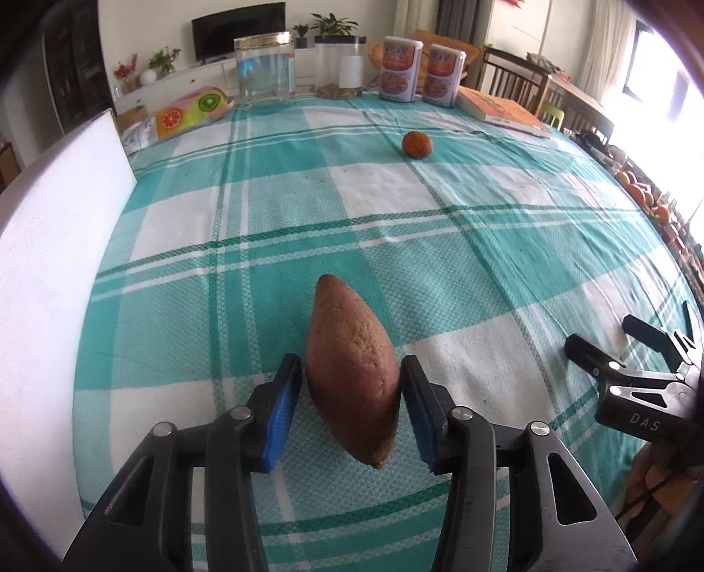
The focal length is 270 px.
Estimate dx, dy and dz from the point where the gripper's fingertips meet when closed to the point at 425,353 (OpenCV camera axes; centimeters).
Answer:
(4.1, -0.2, 0.7)

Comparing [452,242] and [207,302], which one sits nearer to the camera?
[207,302]

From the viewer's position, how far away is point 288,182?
21.6 cm

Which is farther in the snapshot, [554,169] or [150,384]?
[554,169]

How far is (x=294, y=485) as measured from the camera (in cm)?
9.8

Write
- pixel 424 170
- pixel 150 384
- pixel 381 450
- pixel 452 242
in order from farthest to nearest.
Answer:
pixel 424 170
pixel 452 242
pixel 150 384
pixel 381 450

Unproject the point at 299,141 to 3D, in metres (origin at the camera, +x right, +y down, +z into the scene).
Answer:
(-0.054, -0.165, 0.263)

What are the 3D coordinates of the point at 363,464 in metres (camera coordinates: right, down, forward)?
(0.007, 0.079, 0.106)

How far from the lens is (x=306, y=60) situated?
32.6 cm

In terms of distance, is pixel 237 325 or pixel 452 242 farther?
pixel 452 242

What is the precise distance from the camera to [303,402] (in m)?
0.121

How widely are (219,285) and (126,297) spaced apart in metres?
0.078

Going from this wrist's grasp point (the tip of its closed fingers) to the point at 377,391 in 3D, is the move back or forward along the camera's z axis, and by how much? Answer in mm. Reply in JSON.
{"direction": "back", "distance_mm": 39}

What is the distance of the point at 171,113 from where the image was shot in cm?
26.8

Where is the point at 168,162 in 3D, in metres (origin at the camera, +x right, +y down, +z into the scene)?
(-0.215, -0.153, 0.244)

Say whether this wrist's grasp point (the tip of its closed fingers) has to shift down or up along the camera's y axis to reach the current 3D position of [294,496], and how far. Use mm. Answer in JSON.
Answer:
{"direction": "down", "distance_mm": 58}

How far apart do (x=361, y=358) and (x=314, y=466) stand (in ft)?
0.197

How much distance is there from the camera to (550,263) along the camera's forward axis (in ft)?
0.603

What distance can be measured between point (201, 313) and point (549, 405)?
8.44 inches

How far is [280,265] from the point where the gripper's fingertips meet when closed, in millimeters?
74

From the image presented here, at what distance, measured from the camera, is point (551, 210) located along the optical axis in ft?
0.759

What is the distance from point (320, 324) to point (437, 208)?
0.152 m

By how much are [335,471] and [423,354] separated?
0.075m

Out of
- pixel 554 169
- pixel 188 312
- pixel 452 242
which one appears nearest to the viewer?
pixel 188 312

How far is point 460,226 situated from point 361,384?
0.156m

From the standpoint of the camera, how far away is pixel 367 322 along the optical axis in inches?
4.15

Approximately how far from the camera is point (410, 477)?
103mm
